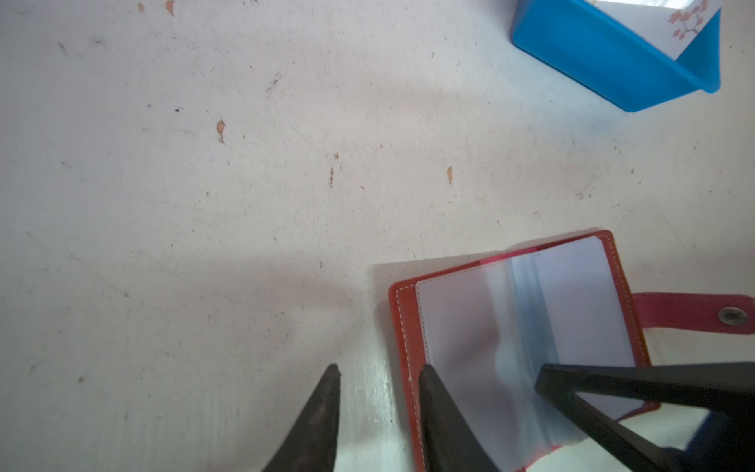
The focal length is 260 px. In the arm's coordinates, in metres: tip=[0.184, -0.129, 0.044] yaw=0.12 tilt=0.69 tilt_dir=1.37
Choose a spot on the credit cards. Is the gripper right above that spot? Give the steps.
Credit cards: pixel (670, 24)
Spot straight below the gripper: (359, 358)
Gap right in the image ~ 0.186 m
Gap up in the image ~ 0.181 m
Image right, in the arm's axes = (cos(yaw), sin(yaw)) = (cos(0.12), sin(0.12)) = (0.993, 0.120)
Image up, in the arm's axes = (-sin(yaw), cos(yaw)) = (-0.120, 0.993)
Move = gap right * image right + gap up * image up = 0.186 * (0.993, 0.120) + 0.181 * (-0.120, 0.993) = (0.163, 0.202) m
Goal = tip + move = (0.184, -0.129) + (0.163, 0.202) = (0.347, 0.073) m
Length of the move = sqrt(0.163**2 + 0.202**2) = 0.260 m
Lined up (within 0.02 m)? 0.260 >= 0.02, so no
